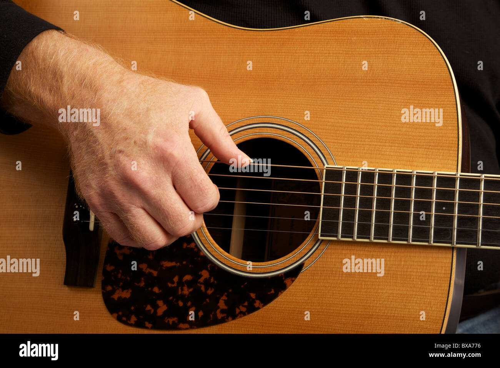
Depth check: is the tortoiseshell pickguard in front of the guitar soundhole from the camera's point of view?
yes
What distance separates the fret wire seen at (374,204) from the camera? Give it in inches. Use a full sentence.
Measured from the camera, the fret wire seen at (374,204) is 11.8 inches away.
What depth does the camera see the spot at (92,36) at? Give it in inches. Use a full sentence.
The picture puts the spot at (92,36) at a depth of 13.5 inches.
